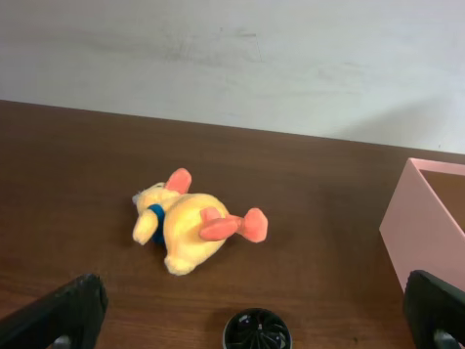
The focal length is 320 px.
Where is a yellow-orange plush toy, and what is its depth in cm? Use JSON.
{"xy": [188, 221], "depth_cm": 29.5}
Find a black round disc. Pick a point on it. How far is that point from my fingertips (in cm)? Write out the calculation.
Where the fingertips would meet: at (251, 288), depth ≈ 9.5 cm
Black round disc: at (257, 332), depth ≈ 23.9 cm
Ahead = object depth - fingertip depth = 23.9 - 9.5 = 14.4 cm
Right of the fingertips ≈ 0.3 cm
Down from the fingertips ≈ 8.5 cm
Total distance = √(ahead² + right² + down²) = √(14.4² + 0.3² + 8.5²) = 16.7 cm
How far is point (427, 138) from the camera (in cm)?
62.1
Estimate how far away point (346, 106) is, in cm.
59.2
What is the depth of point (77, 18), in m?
0.530
